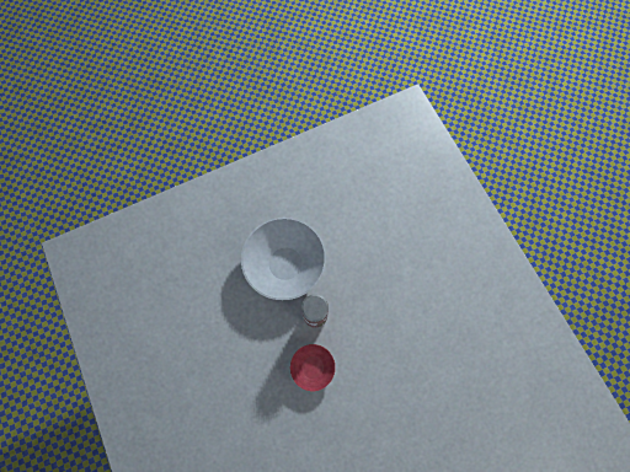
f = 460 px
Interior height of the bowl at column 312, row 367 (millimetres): 28
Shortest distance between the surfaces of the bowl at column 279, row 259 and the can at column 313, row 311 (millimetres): 17
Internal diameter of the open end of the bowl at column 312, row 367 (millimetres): 92
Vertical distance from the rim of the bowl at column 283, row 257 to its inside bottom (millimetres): 58
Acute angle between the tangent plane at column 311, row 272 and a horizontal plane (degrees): 48
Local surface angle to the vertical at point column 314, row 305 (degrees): 90
